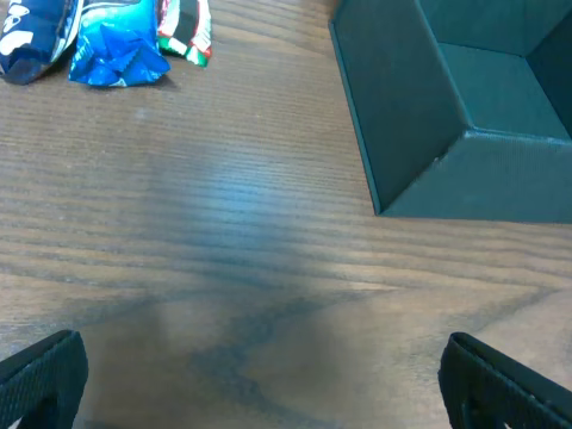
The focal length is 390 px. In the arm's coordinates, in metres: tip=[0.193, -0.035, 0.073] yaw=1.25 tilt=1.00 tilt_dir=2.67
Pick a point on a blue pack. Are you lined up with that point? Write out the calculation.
Blue pack: pixel (38, 33)
Spot straight below the gripper: (211, 389)
Offset right in the image: about -0.109 m
Offset up in the image: about 0.166 m
Image right, in the arm's axes = (cos(yaw), sin(yaw)) = (cos(1.25), sin(1.25)) = (0.315, 0.949)
Image up, in the arm's axes = (-sin(yaw), cos(yaw)) = (-0.949, 0.315)
Move = offset right * image right + offset up * image up = -0.109 * (0.315, 0.949) + 0.166 * (-0.949, 0.315) = (-0.192, -0.051) m
Target = tip + move = (0.193, -0.035) + (-0.192, -0.051) = (0.001, -0.086) m
Distance to move = sqrt((-0.192)^2 + (-0.051)^2) = 0.199 m
Lined up (within 0.02 m)? 0.199 >= 0.02, so no
